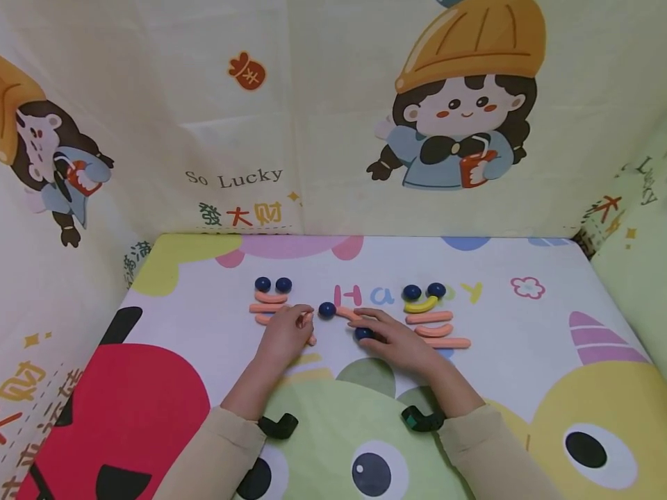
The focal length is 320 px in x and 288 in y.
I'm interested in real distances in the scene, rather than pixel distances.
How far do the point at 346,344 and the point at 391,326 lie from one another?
102mm

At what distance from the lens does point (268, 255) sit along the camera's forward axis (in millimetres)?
747

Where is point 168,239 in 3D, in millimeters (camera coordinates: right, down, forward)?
(-424, -31, 790)

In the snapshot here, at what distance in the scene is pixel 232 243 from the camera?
0.776 meters

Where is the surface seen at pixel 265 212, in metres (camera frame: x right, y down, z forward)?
(-0.157, -0.097, 0.728)

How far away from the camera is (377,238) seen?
78.6 cm

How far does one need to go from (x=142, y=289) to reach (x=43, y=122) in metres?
0.398

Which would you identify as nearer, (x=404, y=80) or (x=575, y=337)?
(x=404, y=80)

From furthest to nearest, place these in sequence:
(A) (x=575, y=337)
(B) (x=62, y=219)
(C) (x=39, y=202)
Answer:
1. (A) (x=575, y=337)
2. (B) (x=62, y=219)
3. (C) (x=39, y=202)

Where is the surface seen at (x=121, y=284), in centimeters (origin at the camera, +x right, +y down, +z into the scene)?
(-51.7, 9.5, 74.5)

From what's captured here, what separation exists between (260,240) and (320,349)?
0.335 metres

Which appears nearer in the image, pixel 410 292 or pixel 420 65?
pixel 420 65

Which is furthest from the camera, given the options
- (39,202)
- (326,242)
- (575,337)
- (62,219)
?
(326,242)

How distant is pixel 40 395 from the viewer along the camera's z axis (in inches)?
20.17

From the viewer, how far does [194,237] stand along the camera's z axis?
791mm

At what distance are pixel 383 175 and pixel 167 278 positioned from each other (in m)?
0.535

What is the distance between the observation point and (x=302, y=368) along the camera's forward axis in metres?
0.563

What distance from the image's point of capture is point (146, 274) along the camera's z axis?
0.713 m

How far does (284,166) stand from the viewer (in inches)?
25.51

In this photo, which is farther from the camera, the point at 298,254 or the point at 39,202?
the point at 298,254

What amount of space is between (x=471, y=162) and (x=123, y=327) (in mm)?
777

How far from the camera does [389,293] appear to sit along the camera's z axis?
2.210ft

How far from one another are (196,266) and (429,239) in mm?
550
